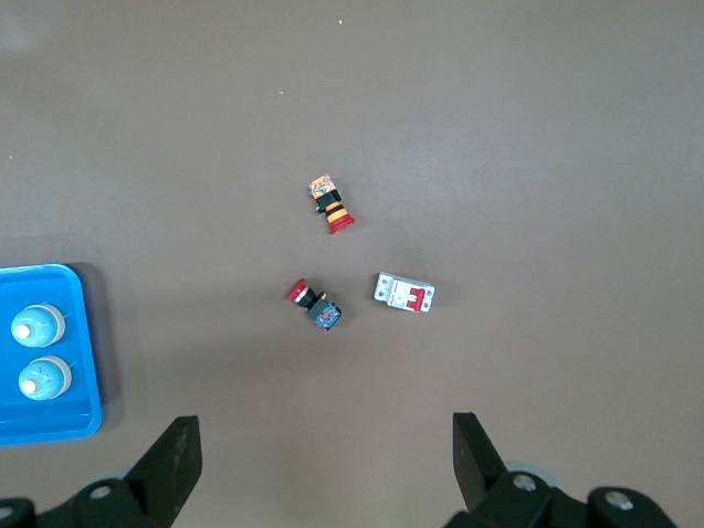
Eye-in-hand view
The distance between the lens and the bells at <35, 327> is 0.607 m.
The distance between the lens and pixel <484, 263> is 0.626 m.
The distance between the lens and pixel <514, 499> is 0.097 m.
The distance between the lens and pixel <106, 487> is 0.105 m.
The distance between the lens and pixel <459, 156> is 0.612 m.
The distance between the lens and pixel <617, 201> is 0.614 m.
